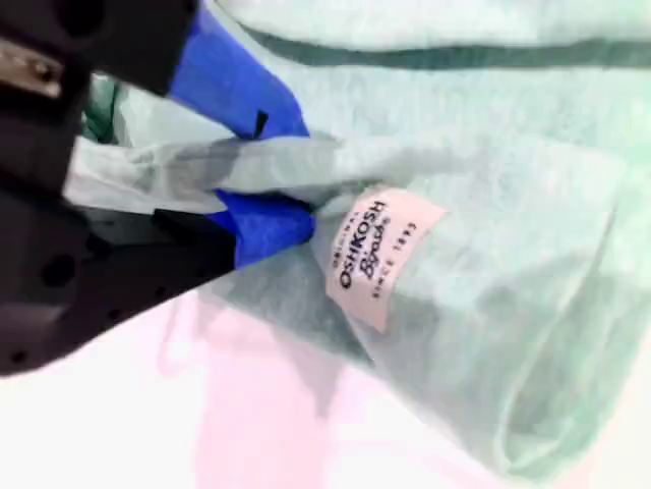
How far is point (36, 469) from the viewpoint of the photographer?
0.195m

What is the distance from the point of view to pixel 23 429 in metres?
0.204

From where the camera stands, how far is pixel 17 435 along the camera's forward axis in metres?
0.209

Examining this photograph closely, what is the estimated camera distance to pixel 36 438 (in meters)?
0.195

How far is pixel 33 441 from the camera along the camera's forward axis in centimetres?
19.7
